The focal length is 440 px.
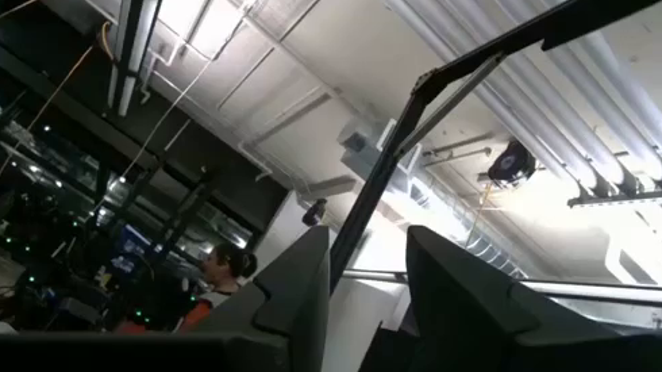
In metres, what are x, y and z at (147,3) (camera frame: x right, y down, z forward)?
(-0.905, -0.902, 2.121)

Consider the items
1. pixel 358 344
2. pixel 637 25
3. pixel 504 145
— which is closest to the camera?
pixel 637 25

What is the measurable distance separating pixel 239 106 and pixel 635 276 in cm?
316.4

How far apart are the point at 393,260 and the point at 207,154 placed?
202.6 centimetres

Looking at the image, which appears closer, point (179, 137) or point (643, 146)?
point (643, 146)

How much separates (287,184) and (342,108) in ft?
4.664

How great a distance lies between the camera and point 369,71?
263.0cm

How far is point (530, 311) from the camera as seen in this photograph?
6.4 centimetres

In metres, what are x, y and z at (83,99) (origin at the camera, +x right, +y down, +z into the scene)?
(-2.217, -0.774, 3.862)

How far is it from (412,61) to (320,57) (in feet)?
2.134

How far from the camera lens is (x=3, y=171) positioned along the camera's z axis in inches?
141.71

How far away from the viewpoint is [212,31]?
3109 millimetres

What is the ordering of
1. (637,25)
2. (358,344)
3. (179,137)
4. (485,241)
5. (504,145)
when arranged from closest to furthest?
(637,25), (504,145), (485,241), (358,344), (179,137)

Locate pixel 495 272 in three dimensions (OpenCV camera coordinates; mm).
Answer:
(29, 15, 78)

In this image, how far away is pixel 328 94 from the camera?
3.003 metres

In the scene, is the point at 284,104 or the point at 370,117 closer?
the point at 370,117

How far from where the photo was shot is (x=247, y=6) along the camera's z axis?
267.5 cm

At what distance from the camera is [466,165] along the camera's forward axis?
2989 millimetres

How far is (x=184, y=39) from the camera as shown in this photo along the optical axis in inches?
131.68

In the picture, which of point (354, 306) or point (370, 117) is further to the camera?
point (354, 306)

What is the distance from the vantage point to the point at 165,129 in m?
4.149

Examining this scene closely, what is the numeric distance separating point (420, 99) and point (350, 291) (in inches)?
121.57

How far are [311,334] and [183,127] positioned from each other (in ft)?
14.383
